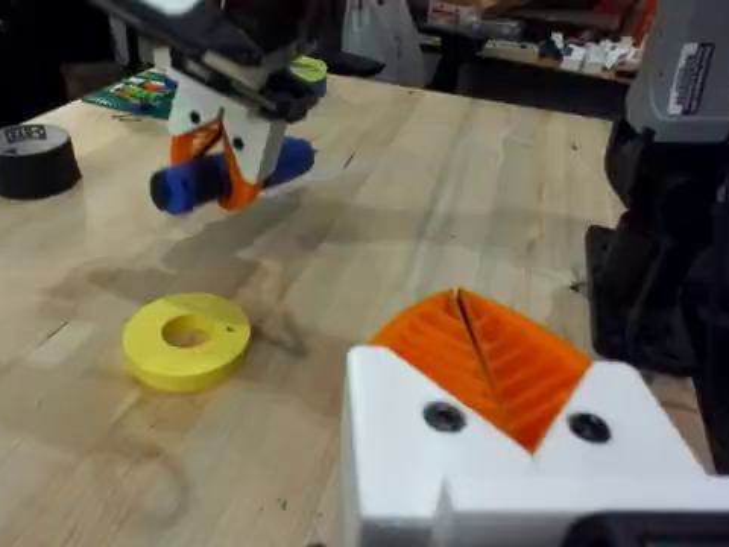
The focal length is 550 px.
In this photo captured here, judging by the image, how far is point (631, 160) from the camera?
0.42 meters

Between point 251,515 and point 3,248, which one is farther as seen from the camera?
point 3,248

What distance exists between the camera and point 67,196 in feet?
1.81

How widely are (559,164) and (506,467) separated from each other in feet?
2.30

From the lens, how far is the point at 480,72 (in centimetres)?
176.6

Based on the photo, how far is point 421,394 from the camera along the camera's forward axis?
0.401 ft

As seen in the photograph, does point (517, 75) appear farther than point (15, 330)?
Yes

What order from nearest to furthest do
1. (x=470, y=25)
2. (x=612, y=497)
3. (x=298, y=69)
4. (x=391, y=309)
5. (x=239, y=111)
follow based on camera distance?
(x=612, y=497) → (x=239, y=111) → (x=391, y=309) → (x=298, y=69) → (x=470, y=25)

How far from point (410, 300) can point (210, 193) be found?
0.613ft

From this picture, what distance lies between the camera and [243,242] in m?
0.52

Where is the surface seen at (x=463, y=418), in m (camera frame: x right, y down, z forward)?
(0.021, 0.030, 0.117)

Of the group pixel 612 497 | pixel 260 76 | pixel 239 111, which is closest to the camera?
pixel 612 497

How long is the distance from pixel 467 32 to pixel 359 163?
119.5cm

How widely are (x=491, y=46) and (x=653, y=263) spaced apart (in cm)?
142.5

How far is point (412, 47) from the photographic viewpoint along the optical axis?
1.67 meters

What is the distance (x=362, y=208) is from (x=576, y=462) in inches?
19.62

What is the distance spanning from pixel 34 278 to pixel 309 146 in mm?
276

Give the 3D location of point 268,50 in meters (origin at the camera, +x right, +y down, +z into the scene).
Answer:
(-0.061, -0.140, 0.345)

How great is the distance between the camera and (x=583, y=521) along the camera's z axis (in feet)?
0.29

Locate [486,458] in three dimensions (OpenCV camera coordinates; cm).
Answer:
(2.3, 3.5, 10.8)

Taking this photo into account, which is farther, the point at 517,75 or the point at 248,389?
the point at 517,75

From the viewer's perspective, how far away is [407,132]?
0.79 m

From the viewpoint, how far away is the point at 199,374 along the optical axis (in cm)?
35.4
